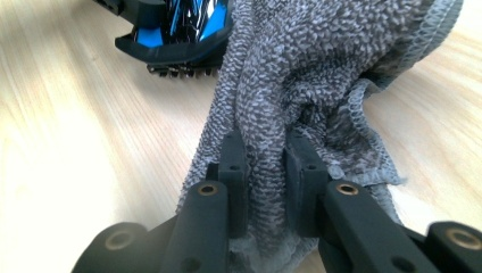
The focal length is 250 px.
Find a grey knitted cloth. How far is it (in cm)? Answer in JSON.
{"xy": [320, 52], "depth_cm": 8.1}
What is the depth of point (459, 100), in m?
0.12
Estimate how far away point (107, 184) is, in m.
0.14
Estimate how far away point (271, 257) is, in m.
0.08
